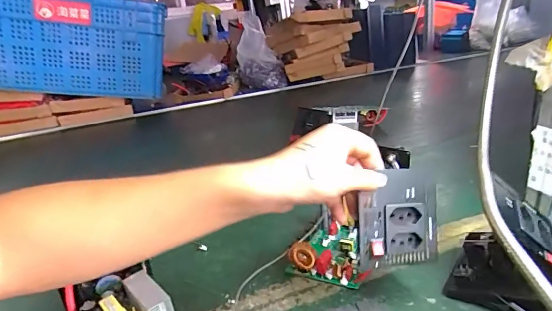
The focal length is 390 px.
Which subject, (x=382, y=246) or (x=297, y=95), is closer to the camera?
(x=382, y=246)

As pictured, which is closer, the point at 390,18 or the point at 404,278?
the point at 404,278

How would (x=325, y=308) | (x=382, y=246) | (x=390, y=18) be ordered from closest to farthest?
(x=382, y=246), (x=325, y=308), (x=390, y=18)

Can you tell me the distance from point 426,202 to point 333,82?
4.044 feet

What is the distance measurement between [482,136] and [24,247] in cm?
44.9

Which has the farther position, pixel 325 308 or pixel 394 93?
pixel 394 93

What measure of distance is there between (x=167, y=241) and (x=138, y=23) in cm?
116.2

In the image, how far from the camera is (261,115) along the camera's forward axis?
59.62 inches

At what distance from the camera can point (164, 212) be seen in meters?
0.334

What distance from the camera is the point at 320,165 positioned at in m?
0.328

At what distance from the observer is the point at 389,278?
1.474 feet

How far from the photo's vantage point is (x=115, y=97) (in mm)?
1376

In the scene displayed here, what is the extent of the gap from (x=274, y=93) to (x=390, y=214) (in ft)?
3.848

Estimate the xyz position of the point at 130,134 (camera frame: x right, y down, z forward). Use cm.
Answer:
(-54.1, -7.7, 148.9)

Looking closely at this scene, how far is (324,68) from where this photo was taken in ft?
5.117

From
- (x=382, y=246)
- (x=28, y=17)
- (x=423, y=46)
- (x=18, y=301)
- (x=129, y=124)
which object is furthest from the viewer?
(x=423, y=46)

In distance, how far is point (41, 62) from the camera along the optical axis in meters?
1.280

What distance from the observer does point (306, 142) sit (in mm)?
343

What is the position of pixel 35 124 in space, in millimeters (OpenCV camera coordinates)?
(-796, -102, 1344)

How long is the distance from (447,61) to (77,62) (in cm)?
145.2

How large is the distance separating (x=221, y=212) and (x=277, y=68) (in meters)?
1.334

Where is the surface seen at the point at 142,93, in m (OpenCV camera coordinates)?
(-0.470, -0.220, 1.413)

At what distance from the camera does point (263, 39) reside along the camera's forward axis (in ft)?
5.227
